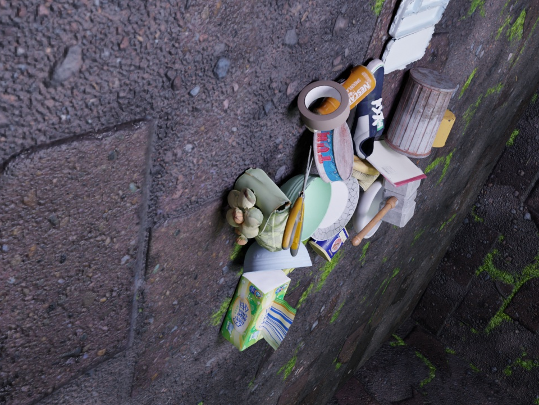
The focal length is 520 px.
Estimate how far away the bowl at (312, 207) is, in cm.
109.5
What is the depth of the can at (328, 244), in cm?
142.0
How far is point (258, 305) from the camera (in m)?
1.16
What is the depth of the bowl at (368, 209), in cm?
148.3
